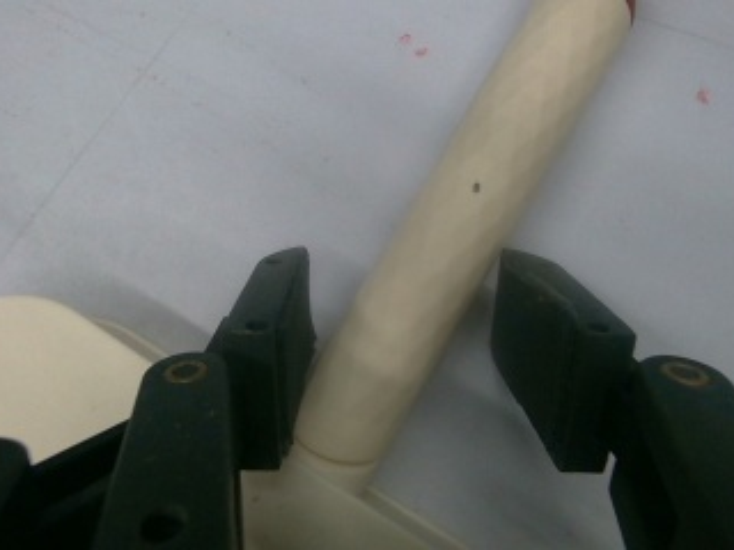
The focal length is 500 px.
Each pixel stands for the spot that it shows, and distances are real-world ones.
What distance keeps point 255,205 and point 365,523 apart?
7.6 cm

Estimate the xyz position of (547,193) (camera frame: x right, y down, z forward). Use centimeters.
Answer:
(4.2, -1.9, 11.7)

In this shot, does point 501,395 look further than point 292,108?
No

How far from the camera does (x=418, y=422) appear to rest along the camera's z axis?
0.351 feet

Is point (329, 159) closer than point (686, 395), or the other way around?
point (686, 395)

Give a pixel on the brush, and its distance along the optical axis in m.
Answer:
[453,216], 0.104 m

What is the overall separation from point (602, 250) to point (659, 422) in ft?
0.195

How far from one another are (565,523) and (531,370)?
0.039 metres

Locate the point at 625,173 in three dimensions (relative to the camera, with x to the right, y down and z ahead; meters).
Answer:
(0.061, -0.024, 0.118)

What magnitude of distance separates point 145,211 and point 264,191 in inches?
1.20

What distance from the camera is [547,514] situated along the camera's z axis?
0.100 m

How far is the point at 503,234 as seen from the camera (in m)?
0.108

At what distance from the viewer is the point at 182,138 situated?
0.129 metres

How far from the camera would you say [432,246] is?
4.05 inches

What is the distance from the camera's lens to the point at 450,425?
106 millimetres

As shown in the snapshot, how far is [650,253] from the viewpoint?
0.366ft

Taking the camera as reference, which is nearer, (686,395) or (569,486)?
(686,395)

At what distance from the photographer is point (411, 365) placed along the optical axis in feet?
0.324
